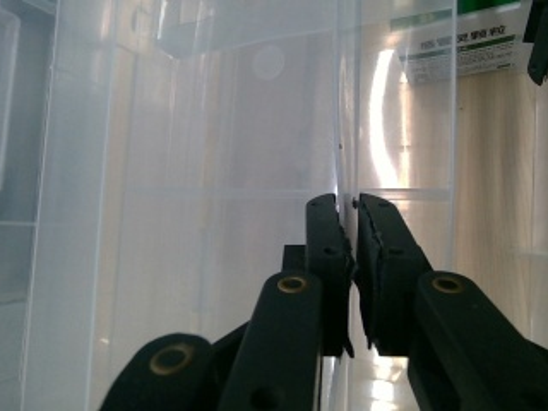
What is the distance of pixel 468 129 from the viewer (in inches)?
9.84

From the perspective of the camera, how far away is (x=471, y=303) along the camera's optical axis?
63mm

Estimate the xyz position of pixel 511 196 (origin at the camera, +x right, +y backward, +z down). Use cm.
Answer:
(15.9, -23.4, -0.6)

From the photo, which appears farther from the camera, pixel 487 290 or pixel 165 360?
pixel 487 290

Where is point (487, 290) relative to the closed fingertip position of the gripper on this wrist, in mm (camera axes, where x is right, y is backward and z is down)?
(123, -125, 50)

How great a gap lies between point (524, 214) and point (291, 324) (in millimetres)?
233

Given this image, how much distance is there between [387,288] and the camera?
0.08m

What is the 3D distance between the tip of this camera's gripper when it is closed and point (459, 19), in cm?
14.7

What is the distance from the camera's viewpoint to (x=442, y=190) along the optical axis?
9.91 inches

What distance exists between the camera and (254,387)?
5.1cm

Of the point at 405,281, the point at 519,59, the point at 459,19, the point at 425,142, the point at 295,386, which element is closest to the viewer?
the point at 295,386

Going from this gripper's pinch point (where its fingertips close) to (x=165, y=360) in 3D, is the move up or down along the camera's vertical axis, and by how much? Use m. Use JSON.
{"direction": "down", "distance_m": 0.017}

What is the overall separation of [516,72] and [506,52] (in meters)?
0.04

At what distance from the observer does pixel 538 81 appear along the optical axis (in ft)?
0.55

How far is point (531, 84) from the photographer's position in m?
0.23

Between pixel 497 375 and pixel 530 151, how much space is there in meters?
0.24

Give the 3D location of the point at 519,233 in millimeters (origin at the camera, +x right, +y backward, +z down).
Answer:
(162, -230, 19)

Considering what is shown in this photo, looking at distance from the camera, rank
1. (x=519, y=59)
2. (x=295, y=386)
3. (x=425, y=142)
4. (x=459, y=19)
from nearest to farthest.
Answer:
1. (x=295, y=386)
2. (x=459, y=19)
3. (x=519, y=59)
4. (x=425, y=142)

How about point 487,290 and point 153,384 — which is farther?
point 487,290

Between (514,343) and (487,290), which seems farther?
(487,290)

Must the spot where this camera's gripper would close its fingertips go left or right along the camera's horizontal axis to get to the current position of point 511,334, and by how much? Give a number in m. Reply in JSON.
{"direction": "right", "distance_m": 0.017}

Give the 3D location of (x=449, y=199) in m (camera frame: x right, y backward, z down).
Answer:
(0.122, -0.247, -0.004)

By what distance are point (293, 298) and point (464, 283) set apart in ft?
0.11

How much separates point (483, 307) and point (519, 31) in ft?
0.64

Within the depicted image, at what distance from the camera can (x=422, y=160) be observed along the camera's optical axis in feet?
0.86

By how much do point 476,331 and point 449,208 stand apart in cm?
21.2

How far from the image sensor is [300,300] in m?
0.07
